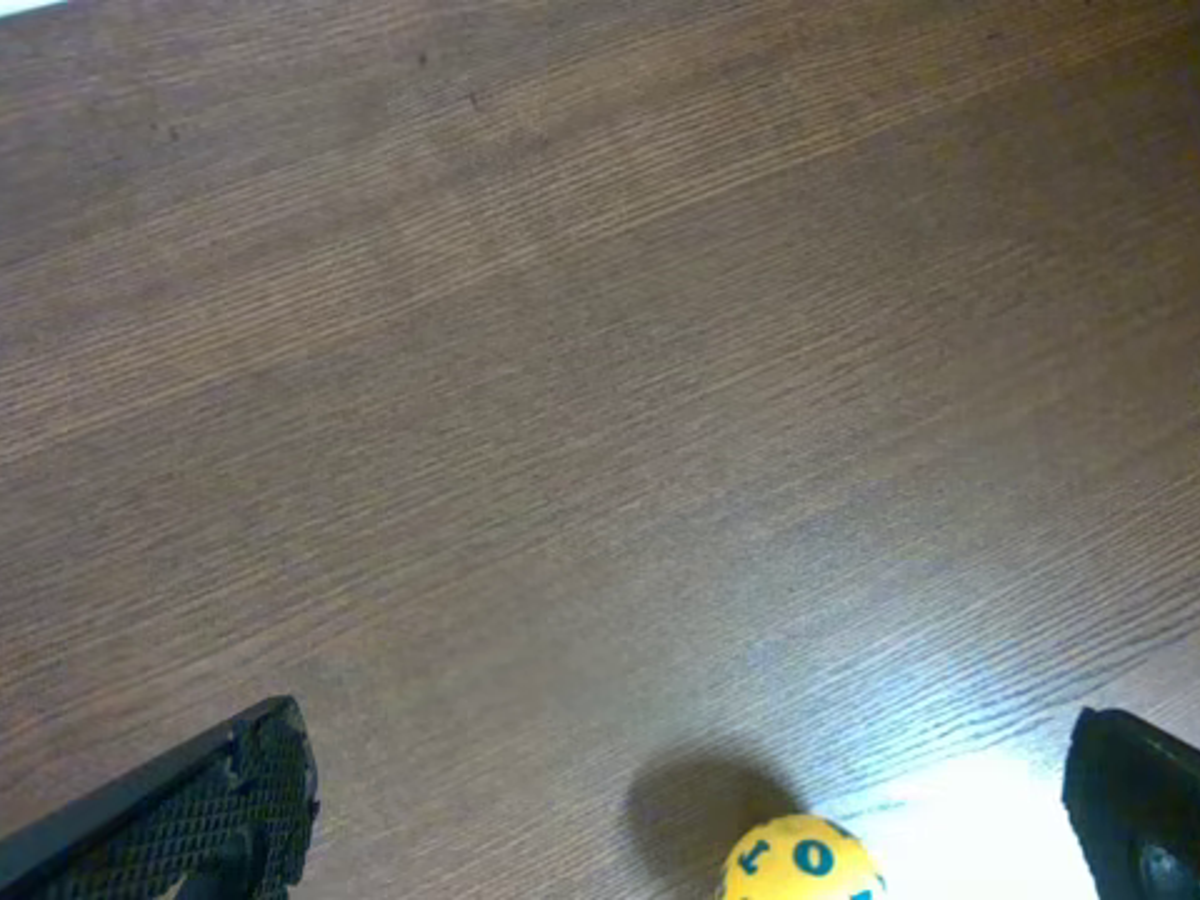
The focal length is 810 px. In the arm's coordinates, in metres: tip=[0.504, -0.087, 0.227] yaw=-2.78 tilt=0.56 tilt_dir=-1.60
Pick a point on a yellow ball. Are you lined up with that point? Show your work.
Yellow ball: pixel (798, 861)
Going straight down, the gripper lands at: (567, 582)
Gap right in the picture ≈ 0.084 m
Gap up in the picture ≈ -0.101 m
Picture right, in the arm's axes = (cos(yaw), sin(yaw)) = (cos(-2.78), sin(-2.78)) = (-0.935, -0.354)
Picture up, in the arm's axes = (-sin(yaw), cos(yaw)) = (0.354, -0.935)
Move = gap right * picture right + gap up * picture up = 0.084 * (-0.935, -0.354) + (-0.101) * (0.354, -0.935) = (-0.114, 0.065) m
Target = tip + move = (0.504, -0.087) + (-0.114, 0.065) = (0.390, -0.022) m
Distance to move = sqrt((-0.114)^2 + 0.065^2) = 0.131 m
Lined up (within 0.02 m)? 0.131 >= 0.02, so no
